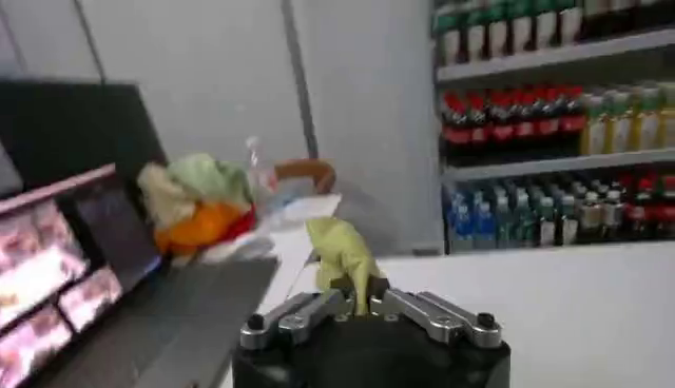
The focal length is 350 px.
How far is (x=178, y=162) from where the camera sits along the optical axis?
2.728ft

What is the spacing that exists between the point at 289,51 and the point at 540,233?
4.694 feet

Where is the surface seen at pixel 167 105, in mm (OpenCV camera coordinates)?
(-1008, -543, 2036)

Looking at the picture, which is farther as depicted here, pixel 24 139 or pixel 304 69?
pixel 304 69

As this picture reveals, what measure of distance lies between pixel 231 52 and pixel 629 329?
1952mm

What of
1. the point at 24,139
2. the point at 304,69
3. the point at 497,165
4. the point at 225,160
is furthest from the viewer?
the point at 225,160

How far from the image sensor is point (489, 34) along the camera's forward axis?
44.36 inches

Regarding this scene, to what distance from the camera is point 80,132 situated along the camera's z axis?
65.0cm

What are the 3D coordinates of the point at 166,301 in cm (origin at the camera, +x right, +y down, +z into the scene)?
(-29.6, 17.6, 59.5)

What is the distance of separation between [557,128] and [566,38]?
27.9cm

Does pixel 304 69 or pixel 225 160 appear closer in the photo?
pixel 304 69

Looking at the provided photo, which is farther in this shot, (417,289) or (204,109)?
(204,109)

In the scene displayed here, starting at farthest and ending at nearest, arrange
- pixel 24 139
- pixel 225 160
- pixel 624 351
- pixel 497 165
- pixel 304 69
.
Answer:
1. pixel 225 160
2. pixel 304 69
3. pixel 497 165
4. pixel 24 139
5. pixel 624 351

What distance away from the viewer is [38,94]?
0.58m

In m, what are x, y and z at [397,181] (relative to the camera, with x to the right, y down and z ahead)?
(0.318, -0.090, 1.894)

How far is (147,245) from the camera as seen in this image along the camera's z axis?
2.245 ft

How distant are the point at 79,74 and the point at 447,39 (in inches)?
84.45

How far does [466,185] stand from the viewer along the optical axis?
148.1cm

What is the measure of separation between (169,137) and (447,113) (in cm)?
165.7

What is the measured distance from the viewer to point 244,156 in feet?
6.71

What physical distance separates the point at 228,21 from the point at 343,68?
656 mm

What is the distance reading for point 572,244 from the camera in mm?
1271

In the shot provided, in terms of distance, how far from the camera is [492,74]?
1.43 meters
